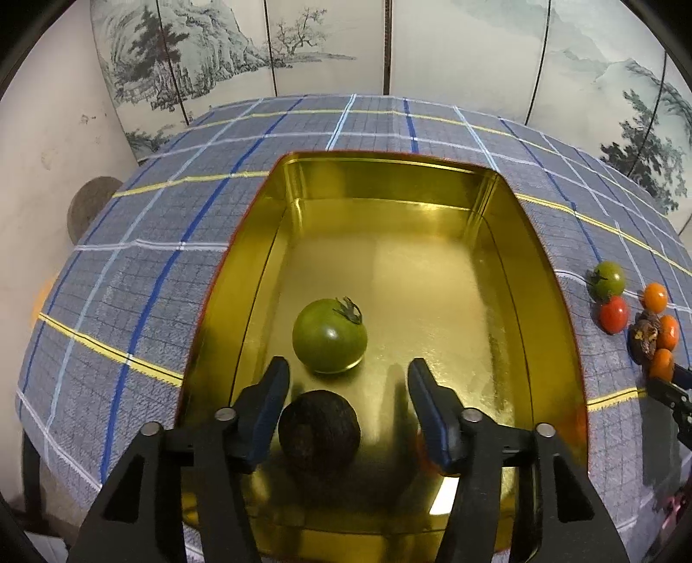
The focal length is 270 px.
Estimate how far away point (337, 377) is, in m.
0.139
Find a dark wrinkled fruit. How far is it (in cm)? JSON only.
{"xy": [319, 429], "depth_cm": 9.8}
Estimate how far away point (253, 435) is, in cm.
6.7
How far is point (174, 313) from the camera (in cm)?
16.3
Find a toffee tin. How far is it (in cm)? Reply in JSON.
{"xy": [541, 277], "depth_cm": 12.6}
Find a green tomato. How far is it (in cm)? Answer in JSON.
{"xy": [330, 336], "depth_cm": 11.6}
